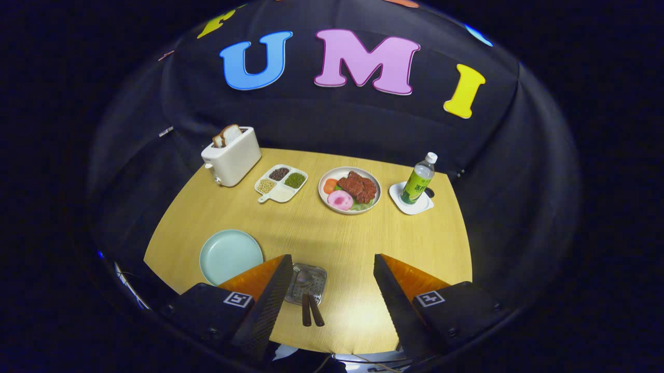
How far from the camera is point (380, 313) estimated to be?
27.5cm

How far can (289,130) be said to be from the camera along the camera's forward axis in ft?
2.230

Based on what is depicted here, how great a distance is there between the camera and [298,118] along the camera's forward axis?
0.627m

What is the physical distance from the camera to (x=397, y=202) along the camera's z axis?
20.02 inches

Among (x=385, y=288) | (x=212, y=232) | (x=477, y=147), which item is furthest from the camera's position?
(x=477, y=147)

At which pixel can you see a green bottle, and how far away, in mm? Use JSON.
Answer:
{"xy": [418, 182], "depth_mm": 419}

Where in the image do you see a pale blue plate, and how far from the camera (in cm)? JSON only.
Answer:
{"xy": [231, 256], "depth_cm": 36.4}

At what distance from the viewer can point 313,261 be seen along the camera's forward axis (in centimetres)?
38.2

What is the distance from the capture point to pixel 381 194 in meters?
0.549

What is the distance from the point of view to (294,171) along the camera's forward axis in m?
0.603

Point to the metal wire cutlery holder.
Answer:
[307, 282]

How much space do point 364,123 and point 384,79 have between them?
0.225 m

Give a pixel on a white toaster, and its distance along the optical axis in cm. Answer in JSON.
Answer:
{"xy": [232, 155], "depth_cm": 48.7}

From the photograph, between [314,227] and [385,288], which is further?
[314,227]

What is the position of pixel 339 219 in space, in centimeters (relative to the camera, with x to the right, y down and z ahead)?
(0.7, 8.5, 47.7)

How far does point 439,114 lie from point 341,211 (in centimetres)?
58.8

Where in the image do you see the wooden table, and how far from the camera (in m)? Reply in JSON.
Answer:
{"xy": [332, 233], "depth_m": 0.443}

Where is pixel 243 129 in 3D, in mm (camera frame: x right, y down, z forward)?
(-369, -289, 555)

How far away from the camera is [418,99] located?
493 millimetres

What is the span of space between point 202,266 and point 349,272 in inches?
15.76

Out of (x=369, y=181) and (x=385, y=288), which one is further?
(x=369, y=181)

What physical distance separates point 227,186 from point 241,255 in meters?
0.324
